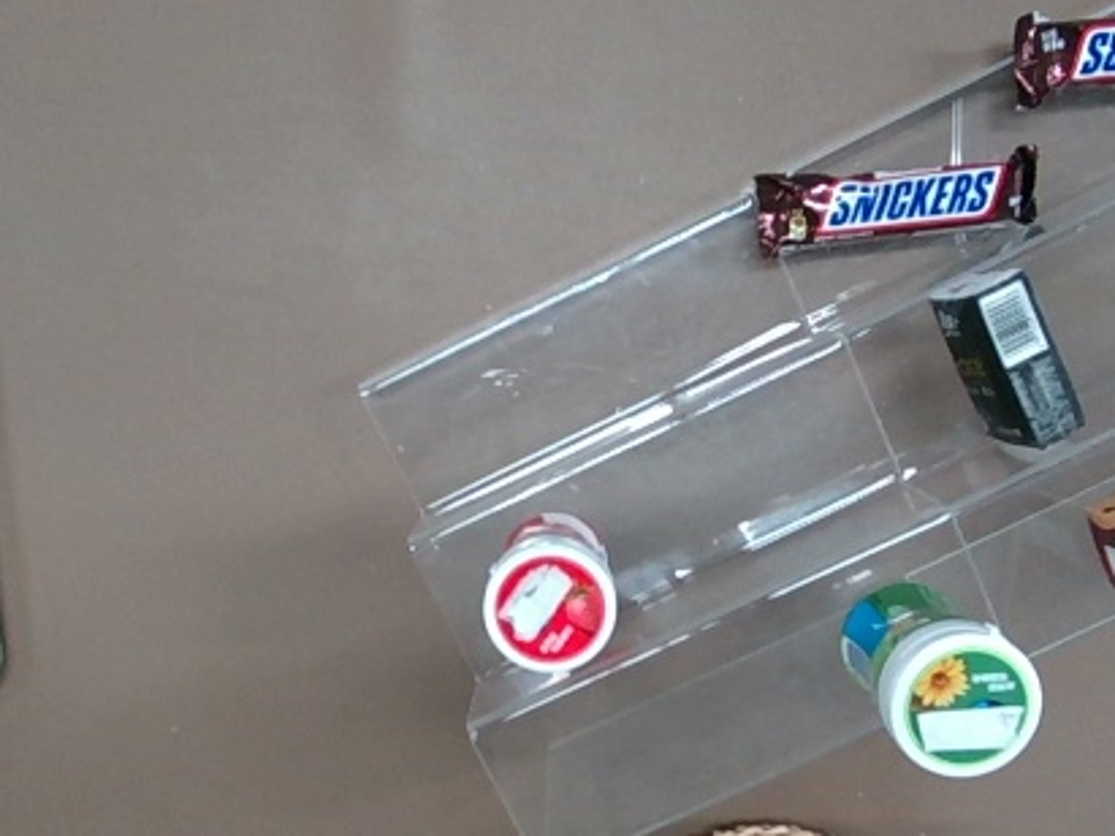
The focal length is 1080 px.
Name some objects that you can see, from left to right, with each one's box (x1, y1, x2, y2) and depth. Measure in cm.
white jar red label: [483, 513, 616, 673]; 40.0 cm
Snickers candy bar: [754, 144, 1036, 255]; 50.2 cm
white jar green label: [841, 584, 1042, 776]; 35.6 cm
small black box: [931, 269, 1085, 448]; 44.4 cm

